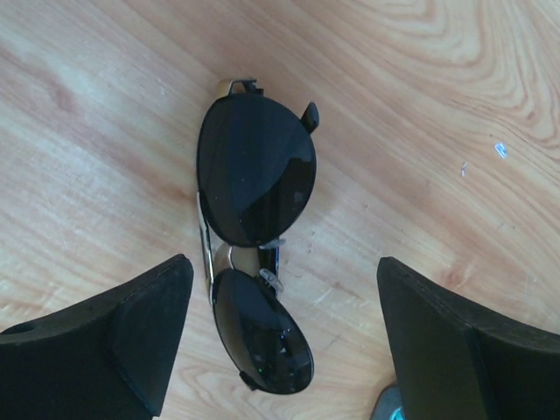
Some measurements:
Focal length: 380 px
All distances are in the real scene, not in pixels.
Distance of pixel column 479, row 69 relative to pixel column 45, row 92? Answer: About 0.182 metres
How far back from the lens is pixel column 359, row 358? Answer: About 0.218 metres
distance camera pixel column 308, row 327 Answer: About 0.203 metres
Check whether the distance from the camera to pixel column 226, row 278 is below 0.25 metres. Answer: Yes
